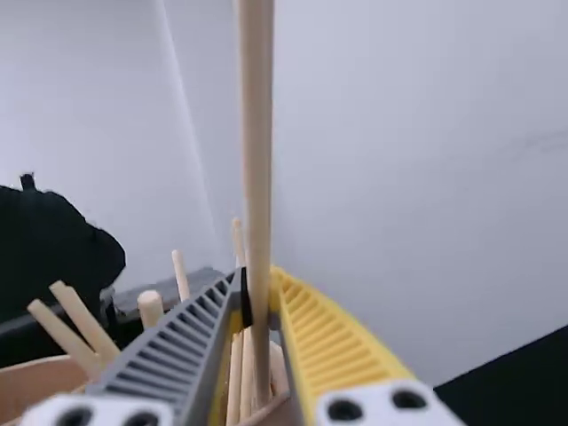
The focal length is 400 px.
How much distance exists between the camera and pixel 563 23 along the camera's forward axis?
0.577m

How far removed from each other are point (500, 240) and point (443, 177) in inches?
6.13

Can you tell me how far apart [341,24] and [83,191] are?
1.065 metres

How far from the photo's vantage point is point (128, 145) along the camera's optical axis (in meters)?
1.526

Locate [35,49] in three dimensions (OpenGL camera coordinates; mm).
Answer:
(-832, 552, -1411)

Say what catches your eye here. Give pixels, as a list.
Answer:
- upright chopstick (256, 160)

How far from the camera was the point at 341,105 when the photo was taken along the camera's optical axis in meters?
1.014

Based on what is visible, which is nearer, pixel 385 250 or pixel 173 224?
pixel 385 250

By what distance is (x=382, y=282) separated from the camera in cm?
99.7

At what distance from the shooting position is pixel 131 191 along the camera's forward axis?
152.8 cm

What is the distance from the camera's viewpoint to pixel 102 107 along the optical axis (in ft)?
4.916

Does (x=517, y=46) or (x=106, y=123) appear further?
(x=106, y=123)

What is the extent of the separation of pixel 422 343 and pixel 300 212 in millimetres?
540

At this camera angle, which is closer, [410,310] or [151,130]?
[410,310]

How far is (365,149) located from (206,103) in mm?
756

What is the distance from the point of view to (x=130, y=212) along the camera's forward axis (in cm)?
152.5

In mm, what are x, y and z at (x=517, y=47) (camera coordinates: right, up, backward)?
(381, 251, -633)

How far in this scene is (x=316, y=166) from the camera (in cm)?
115.7
